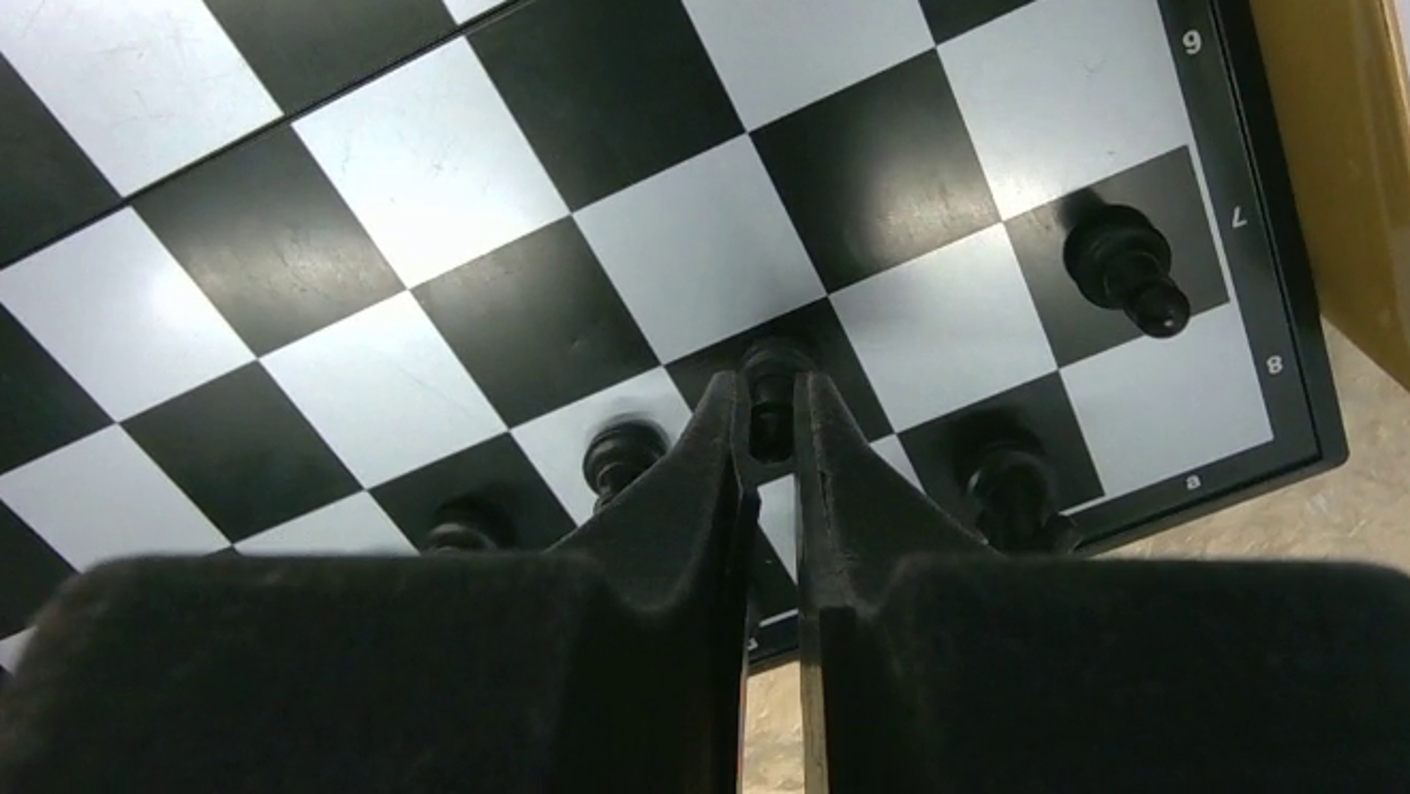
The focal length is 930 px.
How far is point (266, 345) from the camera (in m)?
0.159
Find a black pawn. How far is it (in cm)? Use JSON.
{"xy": [1115, 249], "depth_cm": 15.0}
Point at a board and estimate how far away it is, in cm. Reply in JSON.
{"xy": [435, 88], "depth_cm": 14.1}
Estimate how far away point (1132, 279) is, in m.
0.146
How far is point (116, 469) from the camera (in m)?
0.170
